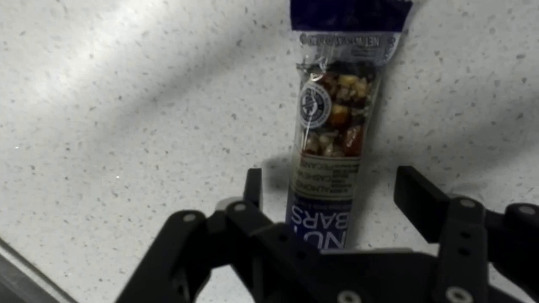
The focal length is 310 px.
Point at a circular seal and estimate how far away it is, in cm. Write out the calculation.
Pixel: (315, 99)
Edge pixels: (313, 127), (317, 83)
Apparent size = √((317 - 313)² + (127 - 83)²) = 44 px
Actual size ≈ 1.9 cm
Depth = focal length × actual size / apparent size = 310 × 1.9 / 44 = 13.4 cm
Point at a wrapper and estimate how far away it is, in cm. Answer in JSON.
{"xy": [348, 30], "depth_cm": 12.5}
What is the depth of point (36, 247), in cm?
22.0
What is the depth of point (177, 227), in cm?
10.5
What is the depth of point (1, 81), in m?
0.167
